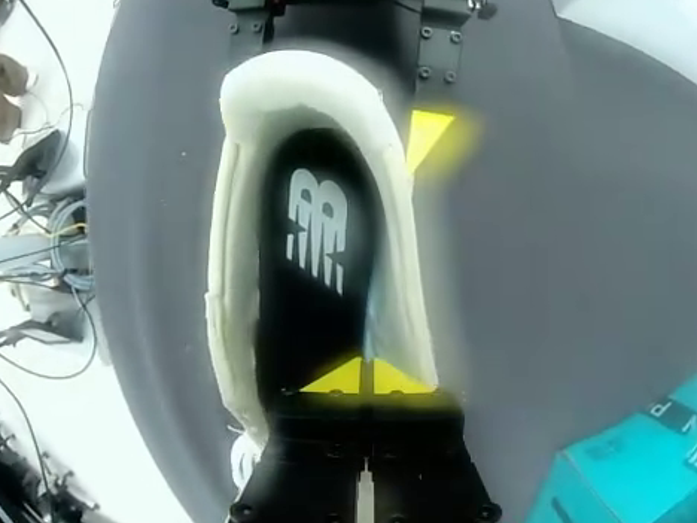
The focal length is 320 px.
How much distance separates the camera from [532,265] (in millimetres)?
186

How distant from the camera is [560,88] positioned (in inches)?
6.51

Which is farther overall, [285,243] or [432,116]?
[285,243]

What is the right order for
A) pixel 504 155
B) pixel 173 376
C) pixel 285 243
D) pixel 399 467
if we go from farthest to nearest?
pixel 173 376 > pixel 504 155 > pixel 285 243 > pixel 399 467

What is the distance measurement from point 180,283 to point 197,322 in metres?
0.029

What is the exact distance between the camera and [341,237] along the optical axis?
14.9 centimetres

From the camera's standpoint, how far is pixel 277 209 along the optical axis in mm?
150

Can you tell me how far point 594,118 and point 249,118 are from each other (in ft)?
0.794

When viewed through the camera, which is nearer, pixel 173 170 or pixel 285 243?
pixel 285 243

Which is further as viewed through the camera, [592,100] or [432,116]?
[592,100]

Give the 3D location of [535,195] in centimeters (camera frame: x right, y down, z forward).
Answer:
(12.4, -4.3, 17.9)

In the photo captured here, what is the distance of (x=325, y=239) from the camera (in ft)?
0.494

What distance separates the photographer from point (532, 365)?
198 mm

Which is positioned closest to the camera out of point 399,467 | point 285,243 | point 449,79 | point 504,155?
point 399,467

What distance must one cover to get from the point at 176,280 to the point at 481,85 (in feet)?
0.805

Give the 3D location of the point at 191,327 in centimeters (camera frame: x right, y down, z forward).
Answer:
(-11.2, 4.7, 20.1)

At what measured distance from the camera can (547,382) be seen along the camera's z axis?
200 millimetres

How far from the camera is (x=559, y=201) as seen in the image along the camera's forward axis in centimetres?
17.9

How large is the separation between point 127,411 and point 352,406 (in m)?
0.278

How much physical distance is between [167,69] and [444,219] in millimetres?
228

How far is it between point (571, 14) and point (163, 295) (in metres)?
0.391

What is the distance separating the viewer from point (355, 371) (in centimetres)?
10.5

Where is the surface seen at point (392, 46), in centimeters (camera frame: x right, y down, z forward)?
(2.6, -13.8, 16.8)
